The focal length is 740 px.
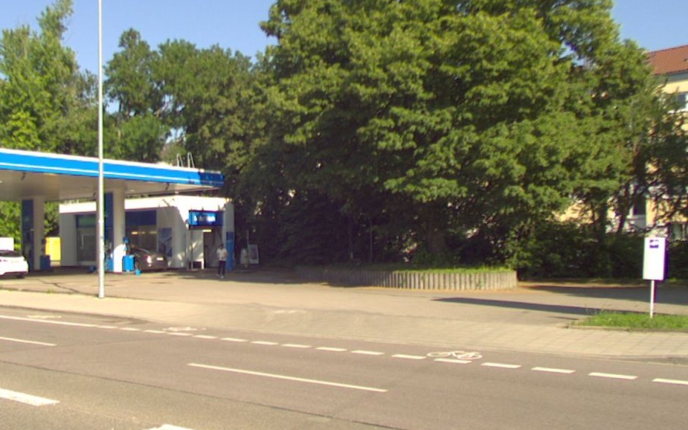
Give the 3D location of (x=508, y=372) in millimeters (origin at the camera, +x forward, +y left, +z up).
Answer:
(10179, -2076, -1998)

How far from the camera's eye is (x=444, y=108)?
26.5 meters

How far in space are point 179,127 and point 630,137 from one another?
3176 centimetres

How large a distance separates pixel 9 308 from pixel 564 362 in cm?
1534

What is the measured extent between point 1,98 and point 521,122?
4455 cm

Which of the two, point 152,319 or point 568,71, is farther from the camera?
point 568,71

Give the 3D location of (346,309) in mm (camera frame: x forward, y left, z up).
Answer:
(18733, -31, -2291)

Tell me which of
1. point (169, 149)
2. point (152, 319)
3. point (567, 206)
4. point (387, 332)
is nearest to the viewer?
point (387, 332)

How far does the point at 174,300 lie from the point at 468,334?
10.5m

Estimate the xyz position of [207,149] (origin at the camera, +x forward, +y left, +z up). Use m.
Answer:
(49.66, 9.24, 4.33)

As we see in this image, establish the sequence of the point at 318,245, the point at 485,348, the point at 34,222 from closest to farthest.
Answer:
1. the point at 485,348
2. the point at 318,245
3. the point at 34,222

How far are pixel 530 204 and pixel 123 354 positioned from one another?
18.9 meters

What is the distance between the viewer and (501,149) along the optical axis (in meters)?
26.2

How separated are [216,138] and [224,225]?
6.40m

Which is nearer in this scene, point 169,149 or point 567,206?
point 567,206

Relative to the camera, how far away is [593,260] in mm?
37062

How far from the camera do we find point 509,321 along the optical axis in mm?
16149

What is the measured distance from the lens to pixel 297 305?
20.4 m

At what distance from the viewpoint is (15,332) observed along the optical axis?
1381 centimetres

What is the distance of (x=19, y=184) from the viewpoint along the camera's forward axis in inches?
1360

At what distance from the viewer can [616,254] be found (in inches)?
1414

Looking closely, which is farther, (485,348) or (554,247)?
(554,247)

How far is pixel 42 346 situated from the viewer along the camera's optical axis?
11.5 metres
